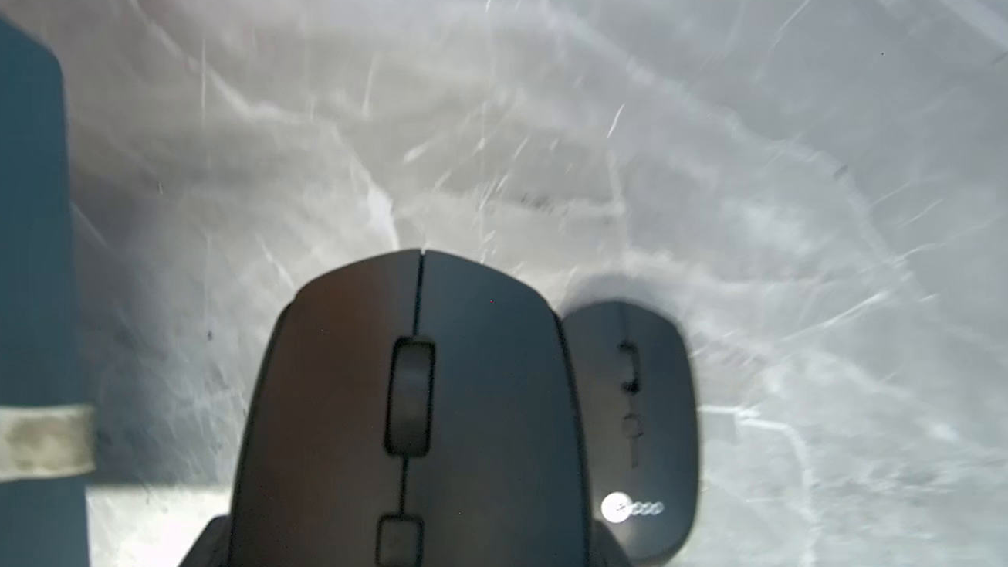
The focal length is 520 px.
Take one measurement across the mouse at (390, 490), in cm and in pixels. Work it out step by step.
True size ≈ 5.5 cm
Edges: (234, 490), (588, 490)
Apparent size = 588 − 234 = 354 px
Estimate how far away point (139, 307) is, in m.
0.213
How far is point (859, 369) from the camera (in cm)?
22.0
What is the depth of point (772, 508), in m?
0.217
